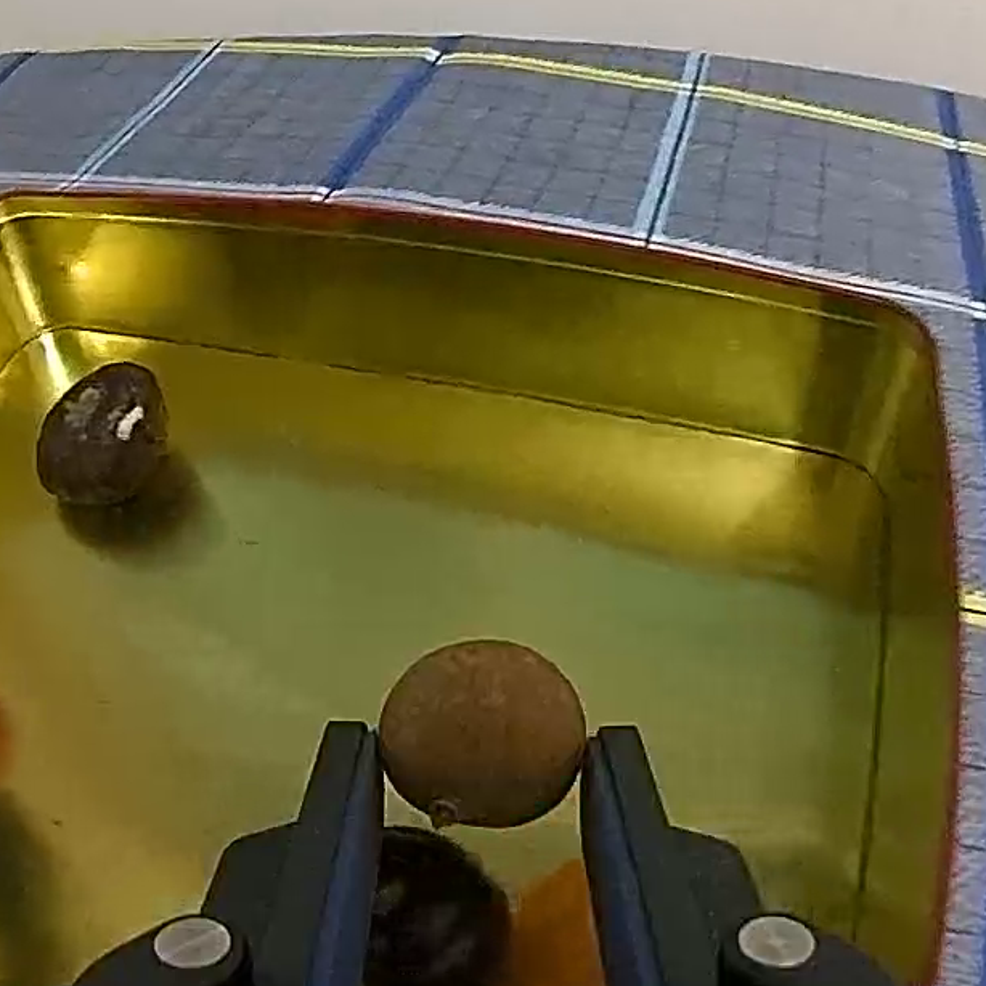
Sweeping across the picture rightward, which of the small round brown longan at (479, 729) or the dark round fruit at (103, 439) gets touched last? the small round brown longan
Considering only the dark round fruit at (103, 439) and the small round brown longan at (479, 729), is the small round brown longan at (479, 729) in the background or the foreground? the foreground
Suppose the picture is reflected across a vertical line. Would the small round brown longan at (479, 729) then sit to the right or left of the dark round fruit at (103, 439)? left
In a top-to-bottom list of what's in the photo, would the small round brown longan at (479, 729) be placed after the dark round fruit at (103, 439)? yes
